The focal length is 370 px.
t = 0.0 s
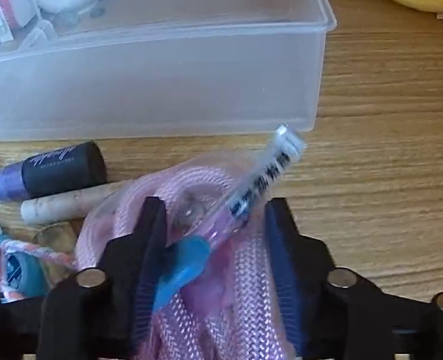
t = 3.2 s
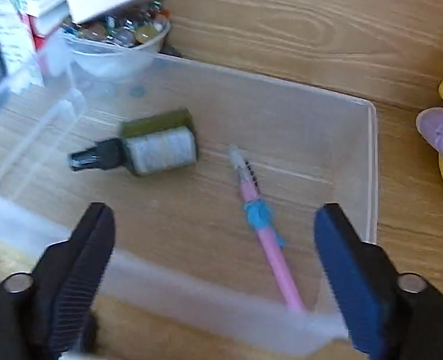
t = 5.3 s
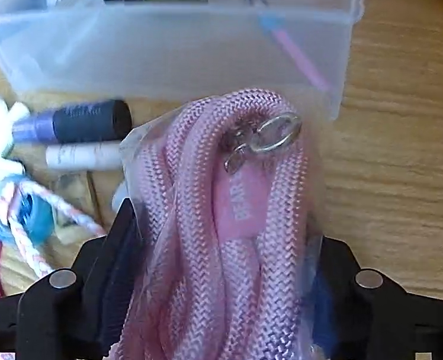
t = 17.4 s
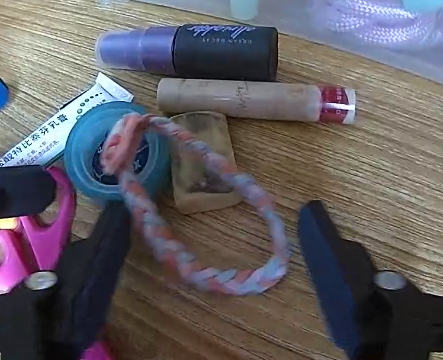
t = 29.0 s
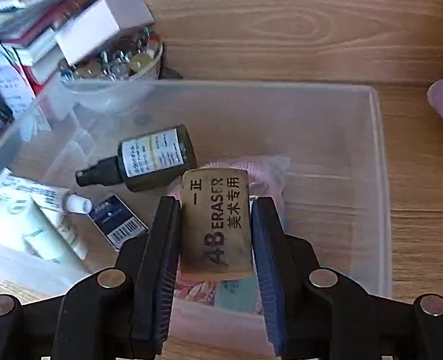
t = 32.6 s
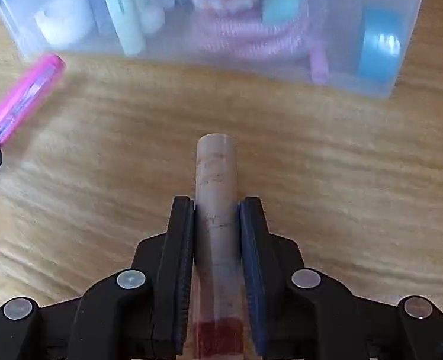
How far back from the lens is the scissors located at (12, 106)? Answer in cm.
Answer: ~14.9cm
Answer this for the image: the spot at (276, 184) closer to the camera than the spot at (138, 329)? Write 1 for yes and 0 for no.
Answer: 0
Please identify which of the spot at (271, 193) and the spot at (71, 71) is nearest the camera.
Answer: The spot at (271, 193)
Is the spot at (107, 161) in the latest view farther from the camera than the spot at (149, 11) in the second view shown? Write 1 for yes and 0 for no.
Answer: 0
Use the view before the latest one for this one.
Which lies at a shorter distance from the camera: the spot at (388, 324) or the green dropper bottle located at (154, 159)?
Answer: The spot at (388, 324)
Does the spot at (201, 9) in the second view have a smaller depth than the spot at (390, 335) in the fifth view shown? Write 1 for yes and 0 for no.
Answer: 0
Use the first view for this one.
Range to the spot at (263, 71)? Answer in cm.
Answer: ~17.4cm
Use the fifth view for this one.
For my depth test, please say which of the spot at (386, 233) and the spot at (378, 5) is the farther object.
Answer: The spot at (378, 5)
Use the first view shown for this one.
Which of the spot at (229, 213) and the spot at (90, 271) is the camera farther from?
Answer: The spot at (229, 213)
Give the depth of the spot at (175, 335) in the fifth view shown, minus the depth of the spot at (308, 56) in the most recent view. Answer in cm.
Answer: 3.8cm
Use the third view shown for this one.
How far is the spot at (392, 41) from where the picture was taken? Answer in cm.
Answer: ~23.6cm
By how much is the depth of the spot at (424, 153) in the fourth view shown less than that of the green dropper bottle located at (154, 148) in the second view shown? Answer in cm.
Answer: 11.5cm
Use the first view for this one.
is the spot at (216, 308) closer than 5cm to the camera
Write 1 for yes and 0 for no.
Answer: 0
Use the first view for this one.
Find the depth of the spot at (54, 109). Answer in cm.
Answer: ~20.3cm
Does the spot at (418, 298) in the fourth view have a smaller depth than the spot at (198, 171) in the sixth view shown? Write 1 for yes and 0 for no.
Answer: 1
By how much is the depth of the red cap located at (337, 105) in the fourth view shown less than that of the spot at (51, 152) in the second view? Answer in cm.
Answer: 15.0cm
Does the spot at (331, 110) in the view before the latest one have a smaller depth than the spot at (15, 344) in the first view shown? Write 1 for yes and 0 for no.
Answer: 0
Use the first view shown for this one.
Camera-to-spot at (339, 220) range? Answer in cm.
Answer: ~17.2cm
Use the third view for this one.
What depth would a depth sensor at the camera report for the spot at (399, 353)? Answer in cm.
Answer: ~5.9cm
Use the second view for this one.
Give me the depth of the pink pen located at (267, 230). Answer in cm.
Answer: ~24.1cm
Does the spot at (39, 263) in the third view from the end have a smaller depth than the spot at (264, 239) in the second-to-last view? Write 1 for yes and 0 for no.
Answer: 0
